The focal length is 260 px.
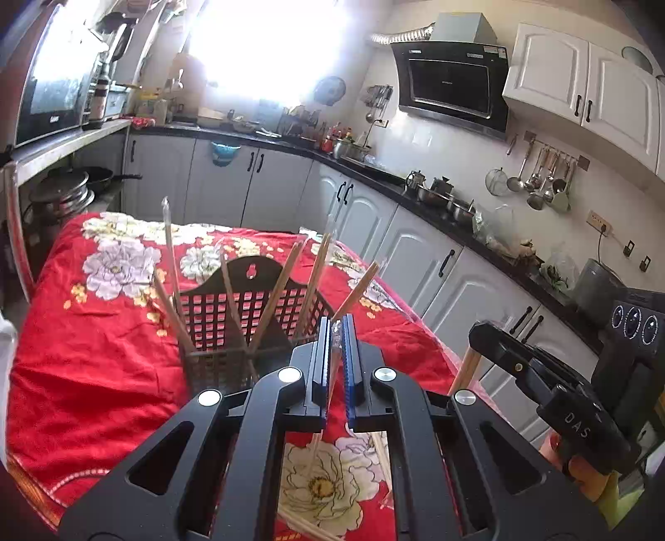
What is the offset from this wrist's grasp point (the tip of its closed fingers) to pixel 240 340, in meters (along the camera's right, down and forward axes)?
(-0.092, 0.040, 0.107)

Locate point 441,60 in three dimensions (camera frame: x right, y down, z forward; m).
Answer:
(0.683, -1.270, 1.101)

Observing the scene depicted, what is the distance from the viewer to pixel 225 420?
6.4 centimetres

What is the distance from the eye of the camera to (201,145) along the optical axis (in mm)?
1235

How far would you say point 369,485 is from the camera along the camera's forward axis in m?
0.216

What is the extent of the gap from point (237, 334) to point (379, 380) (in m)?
0.203

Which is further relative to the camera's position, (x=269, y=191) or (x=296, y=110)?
(x=296, y=110)

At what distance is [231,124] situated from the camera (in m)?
1.602

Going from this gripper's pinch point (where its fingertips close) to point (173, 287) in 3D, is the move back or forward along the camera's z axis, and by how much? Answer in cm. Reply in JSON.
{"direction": "forward", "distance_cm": 8.5}

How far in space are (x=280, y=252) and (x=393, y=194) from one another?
30.90 inches

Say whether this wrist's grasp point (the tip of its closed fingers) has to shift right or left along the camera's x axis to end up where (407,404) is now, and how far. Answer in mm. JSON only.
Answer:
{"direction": "right", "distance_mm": 22}

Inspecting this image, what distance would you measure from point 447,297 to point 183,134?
1594 millimetres

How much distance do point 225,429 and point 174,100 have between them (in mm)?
2017

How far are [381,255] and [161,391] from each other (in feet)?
3.787

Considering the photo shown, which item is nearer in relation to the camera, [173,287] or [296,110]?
[173,287]

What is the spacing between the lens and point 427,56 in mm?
1153

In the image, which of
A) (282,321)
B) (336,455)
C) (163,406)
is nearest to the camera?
(163,406)

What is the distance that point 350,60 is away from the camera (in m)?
1.823

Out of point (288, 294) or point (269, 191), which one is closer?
point (288, 294)

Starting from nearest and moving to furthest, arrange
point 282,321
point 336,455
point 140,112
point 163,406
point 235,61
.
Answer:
1. point 163,406
2. point 336,455
3. point 282,321
4. point 140,112
5. point 235,61

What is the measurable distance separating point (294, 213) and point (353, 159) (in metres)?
0.602

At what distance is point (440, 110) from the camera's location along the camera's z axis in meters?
1.377

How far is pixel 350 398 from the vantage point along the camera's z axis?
0.236 feet

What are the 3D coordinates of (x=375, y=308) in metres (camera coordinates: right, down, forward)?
(0.094, 0.091, 0.538)

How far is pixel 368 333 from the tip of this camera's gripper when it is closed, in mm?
339

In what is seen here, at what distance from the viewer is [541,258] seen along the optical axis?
1.046 metres

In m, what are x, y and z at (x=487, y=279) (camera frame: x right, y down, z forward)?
(0.590, 0.052, 0.845)
